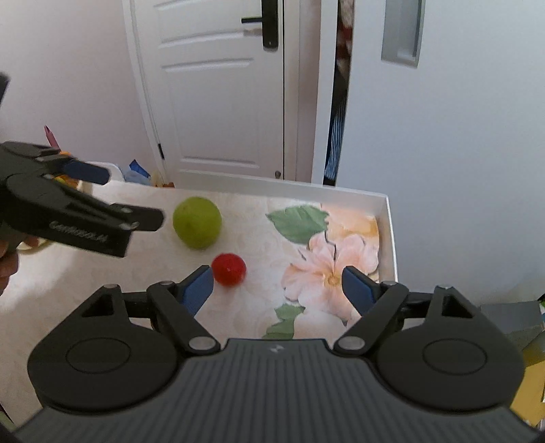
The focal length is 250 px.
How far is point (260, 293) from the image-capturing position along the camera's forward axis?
0.23 metres

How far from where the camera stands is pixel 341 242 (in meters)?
0.26

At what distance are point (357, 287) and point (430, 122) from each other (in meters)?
0.26

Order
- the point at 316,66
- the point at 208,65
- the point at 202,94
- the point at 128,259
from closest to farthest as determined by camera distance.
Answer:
1. the point at 128,259
2. the point at 316,66
3. the point at 208,65
4. the point at 202,94

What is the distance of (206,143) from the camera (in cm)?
132.2

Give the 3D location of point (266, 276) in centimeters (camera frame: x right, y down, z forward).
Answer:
(-0.8, 6.5, 24.0)

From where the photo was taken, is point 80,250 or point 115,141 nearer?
point 80,250

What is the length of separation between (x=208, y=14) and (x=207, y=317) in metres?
1.16

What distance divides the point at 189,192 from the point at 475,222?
18.47 inches

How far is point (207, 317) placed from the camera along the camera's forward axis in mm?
207

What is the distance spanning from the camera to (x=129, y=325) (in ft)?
0.19

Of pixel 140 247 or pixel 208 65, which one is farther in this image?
pixel 208 65

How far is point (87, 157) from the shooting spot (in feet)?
3.04

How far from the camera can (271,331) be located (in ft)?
0.65

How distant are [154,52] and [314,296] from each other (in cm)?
131.8

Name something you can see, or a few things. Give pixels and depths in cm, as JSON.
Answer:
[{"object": "red fruit", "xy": [228, 268], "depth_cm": 22.1}]

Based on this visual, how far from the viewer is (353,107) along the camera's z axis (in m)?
0.28

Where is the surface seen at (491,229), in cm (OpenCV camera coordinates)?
(40.2, 3.6, 34.5)
